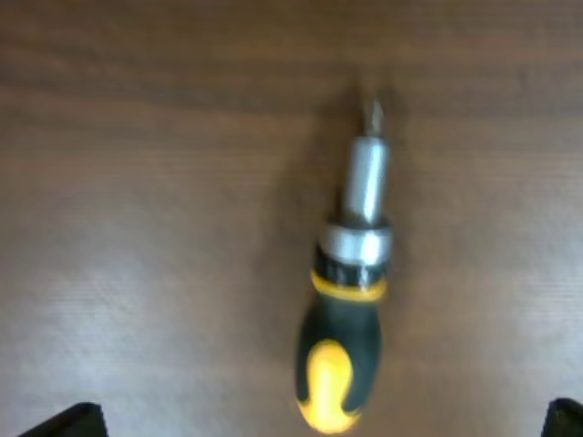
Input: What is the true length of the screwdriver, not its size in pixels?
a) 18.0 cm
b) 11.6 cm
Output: b
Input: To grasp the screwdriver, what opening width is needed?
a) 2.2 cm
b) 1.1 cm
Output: a
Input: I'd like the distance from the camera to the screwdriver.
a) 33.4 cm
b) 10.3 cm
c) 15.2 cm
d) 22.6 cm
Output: c
